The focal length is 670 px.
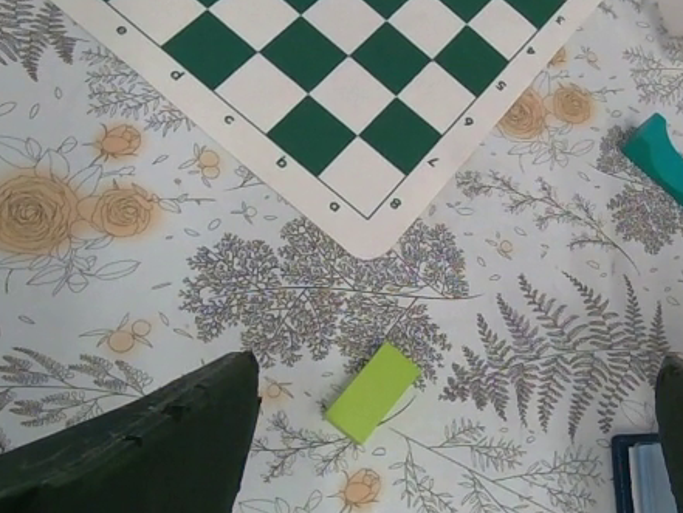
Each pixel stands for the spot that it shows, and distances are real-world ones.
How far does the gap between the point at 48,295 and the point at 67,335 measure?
22 millimetres

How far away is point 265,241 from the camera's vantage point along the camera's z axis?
371mm

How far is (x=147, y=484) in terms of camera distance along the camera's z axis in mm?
102

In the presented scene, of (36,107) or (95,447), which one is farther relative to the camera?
(36,107)

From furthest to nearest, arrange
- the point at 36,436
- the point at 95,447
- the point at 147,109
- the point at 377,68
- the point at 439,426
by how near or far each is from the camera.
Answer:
the point at 377,68
the point at 147,109
the point at 439,426
the point at 36,436
the point at 95,447

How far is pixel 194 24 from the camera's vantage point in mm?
401

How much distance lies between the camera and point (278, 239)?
14.66 inches

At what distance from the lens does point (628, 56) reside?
1.463 feet

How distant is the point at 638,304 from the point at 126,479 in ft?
1.202

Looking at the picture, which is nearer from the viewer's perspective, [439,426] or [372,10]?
[439,426]

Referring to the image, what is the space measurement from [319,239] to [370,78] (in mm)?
107

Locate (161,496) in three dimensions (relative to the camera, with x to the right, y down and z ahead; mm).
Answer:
(-27, 37, 106)

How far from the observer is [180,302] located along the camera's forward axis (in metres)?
0.356

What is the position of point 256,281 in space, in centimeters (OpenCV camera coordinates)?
(-4.3, 1.3, 36.4)

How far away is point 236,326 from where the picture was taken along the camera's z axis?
0.357m

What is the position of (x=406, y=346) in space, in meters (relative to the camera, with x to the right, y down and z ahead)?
(0.037, 0.050, 0.365)

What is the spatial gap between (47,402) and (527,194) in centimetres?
28.0

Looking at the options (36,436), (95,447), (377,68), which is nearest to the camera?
(95,447)

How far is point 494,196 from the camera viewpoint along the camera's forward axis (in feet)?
1.309

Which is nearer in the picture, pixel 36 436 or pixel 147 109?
pixel 36 436

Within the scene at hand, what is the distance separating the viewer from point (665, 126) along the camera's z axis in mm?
407

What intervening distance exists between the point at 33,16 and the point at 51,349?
0.586 ft

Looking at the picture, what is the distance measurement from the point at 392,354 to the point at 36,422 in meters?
0.169
